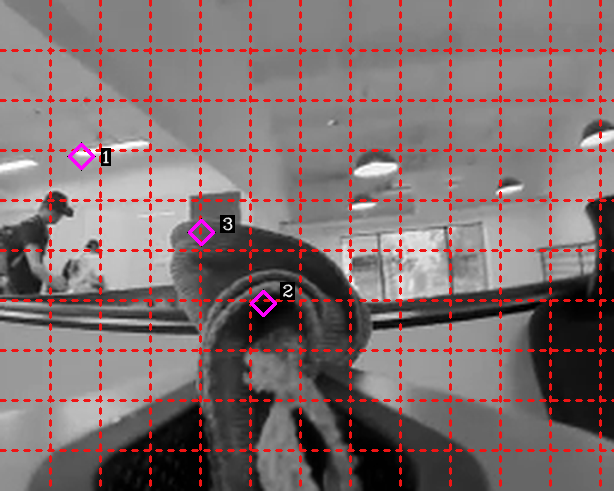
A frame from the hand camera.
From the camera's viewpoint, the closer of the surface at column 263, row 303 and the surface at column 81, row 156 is the surface at column 263, row 303.
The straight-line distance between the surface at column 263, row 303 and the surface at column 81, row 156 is 6.32m.
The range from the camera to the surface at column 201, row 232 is 0.11m.
